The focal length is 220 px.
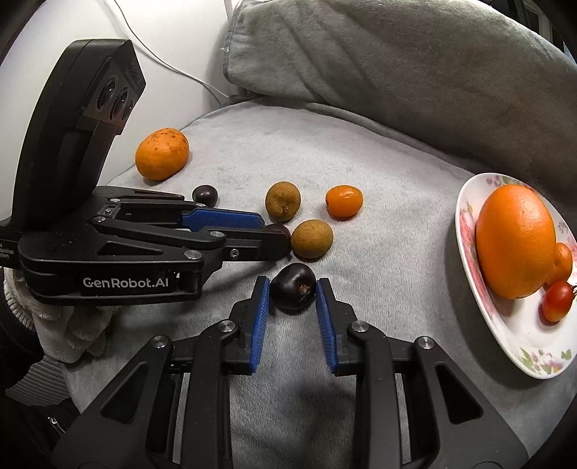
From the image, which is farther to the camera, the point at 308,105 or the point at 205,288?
the point at 308,105

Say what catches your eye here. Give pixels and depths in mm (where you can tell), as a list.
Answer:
- cherry tomato (556, 301)
- floral plate (505, 331)
- spotted orange (162, 153): 213 mm

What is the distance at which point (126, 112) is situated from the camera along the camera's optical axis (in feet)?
0.313

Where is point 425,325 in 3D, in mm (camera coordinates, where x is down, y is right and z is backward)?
(57, 79, -103)

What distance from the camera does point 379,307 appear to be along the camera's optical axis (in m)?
0.116

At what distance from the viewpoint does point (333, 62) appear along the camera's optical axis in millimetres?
219

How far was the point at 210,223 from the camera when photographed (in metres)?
0.141

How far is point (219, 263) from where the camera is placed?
101 millimetres

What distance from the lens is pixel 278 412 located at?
8.3cm

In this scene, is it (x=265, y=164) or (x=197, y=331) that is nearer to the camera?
(x=197, y=331)

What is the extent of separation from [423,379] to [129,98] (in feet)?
0.623

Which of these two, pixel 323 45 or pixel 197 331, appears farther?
pixel 323 45

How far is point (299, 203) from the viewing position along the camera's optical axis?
0.165m

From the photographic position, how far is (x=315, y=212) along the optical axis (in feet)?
0.560

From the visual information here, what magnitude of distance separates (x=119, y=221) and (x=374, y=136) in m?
0.257

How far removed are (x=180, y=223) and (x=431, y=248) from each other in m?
0.173

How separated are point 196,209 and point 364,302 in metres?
0.120

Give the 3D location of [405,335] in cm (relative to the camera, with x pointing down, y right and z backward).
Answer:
(6.1, 6.5, -10.2)
